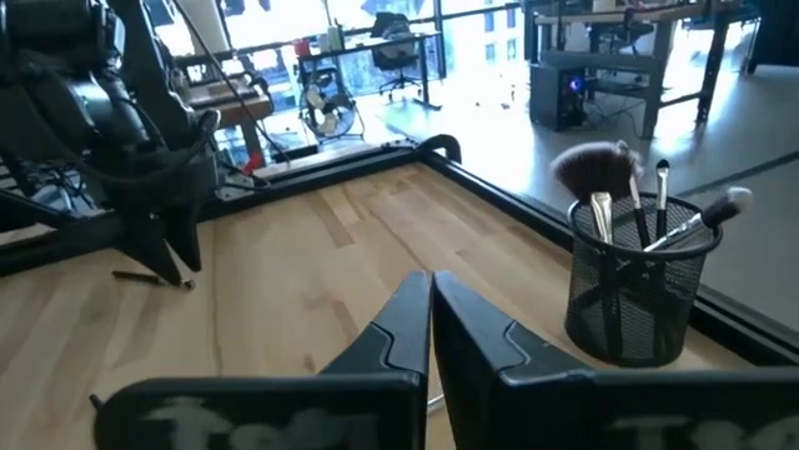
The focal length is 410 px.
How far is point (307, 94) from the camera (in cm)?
383.6
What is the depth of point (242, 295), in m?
0.425
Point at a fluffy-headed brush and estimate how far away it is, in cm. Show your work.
Position in the image: (594, 168)
Edge pixels: (595, 143), (597, 191)
Span in pixels = √((597 − 595)² + (191 − 143)²) = 48 px
True span ≈ 3.7 cm
Depth = focal length × true span / span in pixels = 410 × 3.7 / 48 = 31.6 cm
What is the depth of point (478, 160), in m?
2.985
